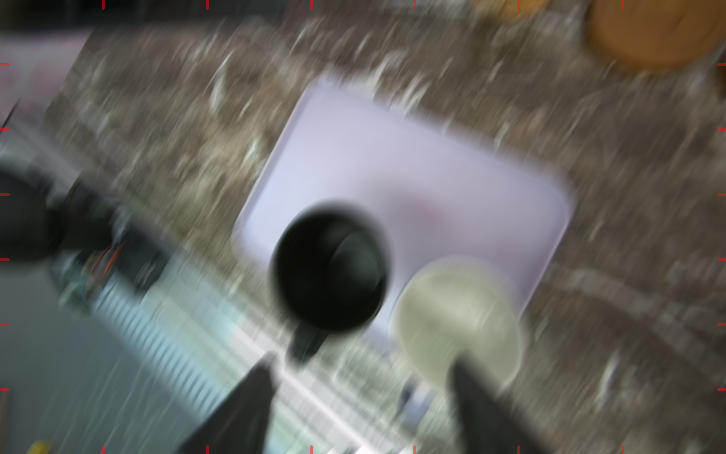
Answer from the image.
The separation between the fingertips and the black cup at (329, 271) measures 18.2 centimetres.
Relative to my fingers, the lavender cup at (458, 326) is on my right.
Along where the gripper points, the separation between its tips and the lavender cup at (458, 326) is 11.8 centimetres.
